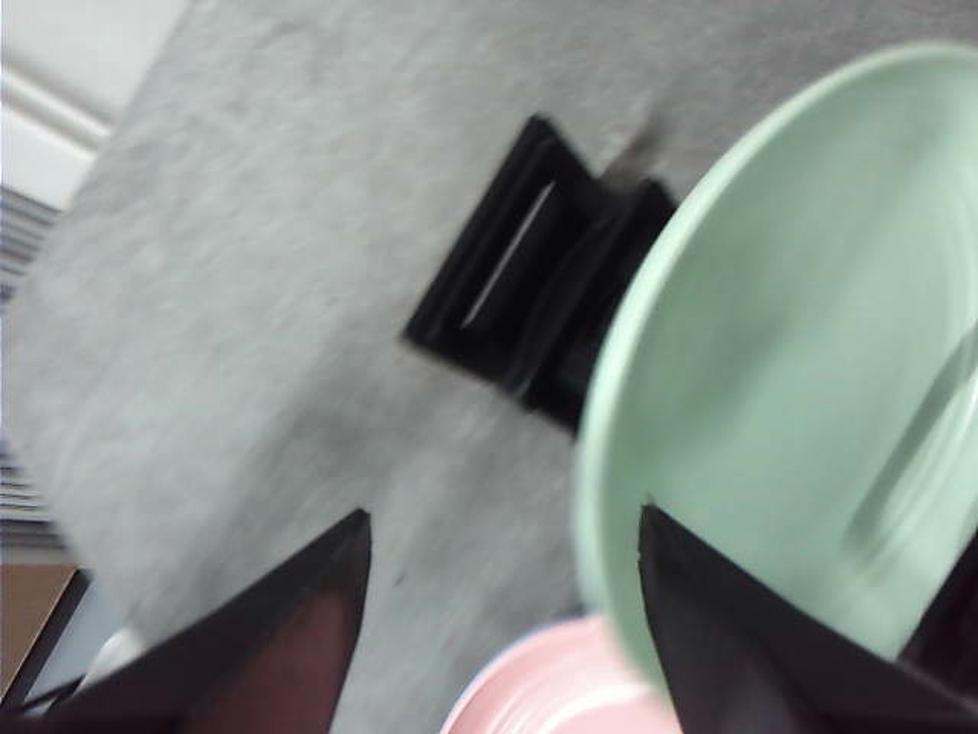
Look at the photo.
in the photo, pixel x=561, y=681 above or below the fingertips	Below.
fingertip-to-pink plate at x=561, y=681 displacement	Right: 0.025 m / down: 0.164 m / forward: 0.126 m.
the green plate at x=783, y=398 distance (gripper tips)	0.126 m.
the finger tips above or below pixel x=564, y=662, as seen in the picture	Above.
